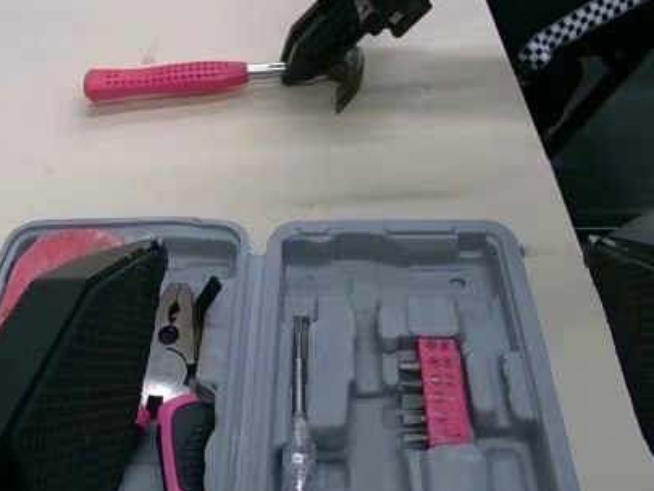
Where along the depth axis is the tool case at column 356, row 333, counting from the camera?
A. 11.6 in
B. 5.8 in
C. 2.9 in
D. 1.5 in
A
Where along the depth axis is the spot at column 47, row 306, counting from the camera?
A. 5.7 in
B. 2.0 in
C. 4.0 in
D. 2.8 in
D
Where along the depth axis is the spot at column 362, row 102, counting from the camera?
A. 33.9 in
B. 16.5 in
B
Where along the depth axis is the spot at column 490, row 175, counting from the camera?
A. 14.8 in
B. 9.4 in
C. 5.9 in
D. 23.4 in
A
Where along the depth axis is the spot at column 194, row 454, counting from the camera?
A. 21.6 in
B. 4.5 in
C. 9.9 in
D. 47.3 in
C
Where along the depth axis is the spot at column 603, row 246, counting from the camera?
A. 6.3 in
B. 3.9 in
B
